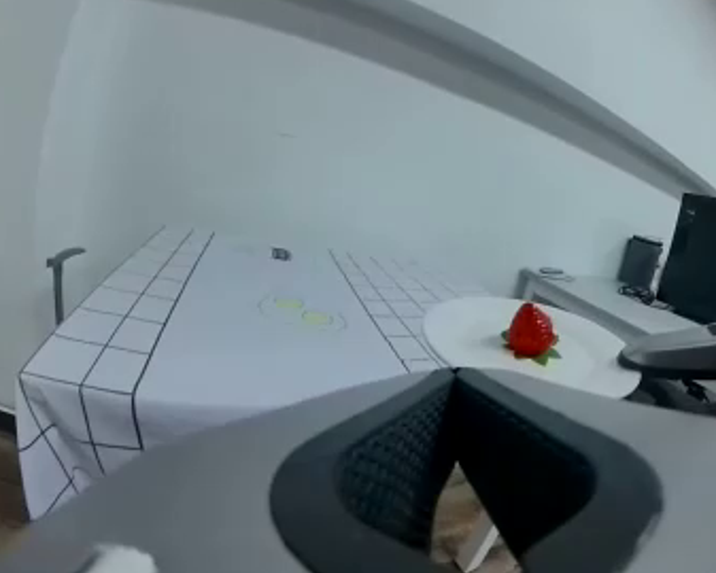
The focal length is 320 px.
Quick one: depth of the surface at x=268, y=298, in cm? 57.1 cm
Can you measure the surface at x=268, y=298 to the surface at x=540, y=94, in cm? 79.0 cm
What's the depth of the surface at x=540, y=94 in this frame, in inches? 24.7 in
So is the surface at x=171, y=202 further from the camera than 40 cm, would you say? yes
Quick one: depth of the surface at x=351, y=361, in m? 0.470 m
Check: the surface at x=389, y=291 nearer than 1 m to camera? yes
